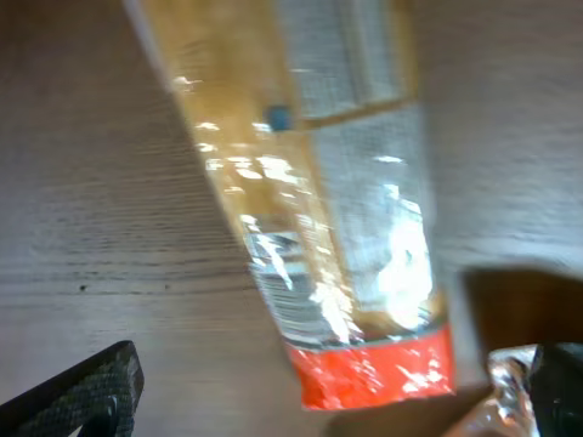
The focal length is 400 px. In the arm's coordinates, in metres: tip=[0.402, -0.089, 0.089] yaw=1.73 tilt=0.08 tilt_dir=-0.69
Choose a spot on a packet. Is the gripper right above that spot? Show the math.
Packet: pixel (287, 71)
Where the gripper would land: (347, 234)
Offset right in the picture ≈ -0.019 m
Offset up in the picture ≈ 0.059 m
Picture right, in the arm's axes = (cos(yaw), sin(yaw)) = (cos(1.73), sin(1.73)) = (-0.159, 0.987)
Picture up, in the arm's axes = (-sin(yaw), cos(yaw)) = (-0.987, -0.159)
Move = offset right × picture right + offset up × picture up = -0.019 × (-0.159, 0.987) + 0.059 × (-0.987, -0.159) = (-0.055, -0.028) m
Target = tip + move = (0.402, -0.089) + (-0.055, -0.028) = (0.347, -0.117) m
Distance to move = √((-0.055)² + (-0.028)²) = 0.062 m
Lined up (within 0.02 m)? 0.062 ≥ 0.02, so no
